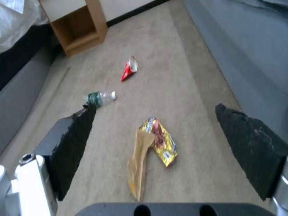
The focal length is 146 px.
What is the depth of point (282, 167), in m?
0.07
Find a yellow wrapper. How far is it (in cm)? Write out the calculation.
Pixel: (163, 142)
Edges: (147, 120), (174, 160)
Apparent size = sqrt((174 - 147)^2 + (160 - 120)^2) = 48 px
Real size: about 18.5 cm
Depth = focal length * real size / apparent size = 146 * 18.5 / 48 = 56.3 cm
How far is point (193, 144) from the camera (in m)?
0.51
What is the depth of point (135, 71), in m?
0.91
